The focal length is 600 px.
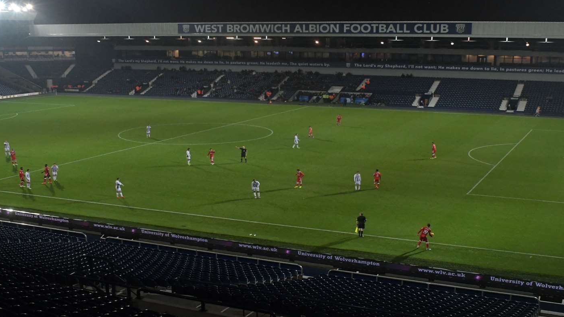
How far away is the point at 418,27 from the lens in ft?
230

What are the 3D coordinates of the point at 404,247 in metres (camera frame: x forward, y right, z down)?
(24.91, 5.08, 3.69)

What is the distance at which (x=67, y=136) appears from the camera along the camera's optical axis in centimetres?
5042

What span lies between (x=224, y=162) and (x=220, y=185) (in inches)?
244

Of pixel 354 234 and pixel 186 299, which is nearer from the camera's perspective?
pixel 186 299

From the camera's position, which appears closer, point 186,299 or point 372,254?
point 186,299

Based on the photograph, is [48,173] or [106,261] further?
[48,173]

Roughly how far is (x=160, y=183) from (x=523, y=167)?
23277mm

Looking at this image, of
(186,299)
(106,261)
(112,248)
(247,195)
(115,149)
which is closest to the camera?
(186,299)

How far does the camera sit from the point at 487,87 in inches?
2932

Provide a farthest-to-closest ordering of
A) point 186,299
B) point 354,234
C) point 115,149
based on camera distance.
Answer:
point 115,149, point 354,234, point 186,299

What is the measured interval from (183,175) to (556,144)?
2989 cm

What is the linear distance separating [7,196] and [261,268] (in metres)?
18.9

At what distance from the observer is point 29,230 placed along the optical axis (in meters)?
26.2

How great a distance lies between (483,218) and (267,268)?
12.5m

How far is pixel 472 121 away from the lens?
6076cm

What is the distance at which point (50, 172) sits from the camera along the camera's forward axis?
37.0m

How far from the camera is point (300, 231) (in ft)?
88.1

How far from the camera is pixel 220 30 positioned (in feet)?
258

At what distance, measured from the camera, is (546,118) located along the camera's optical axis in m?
63.2

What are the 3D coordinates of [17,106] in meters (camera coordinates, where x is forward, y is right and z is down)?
(73.06, -32.77, -6.50)

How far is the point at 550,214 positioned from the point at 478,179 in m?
6.89

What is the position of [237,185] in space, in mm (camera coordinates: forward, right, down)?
(34316, -2561, 1556)
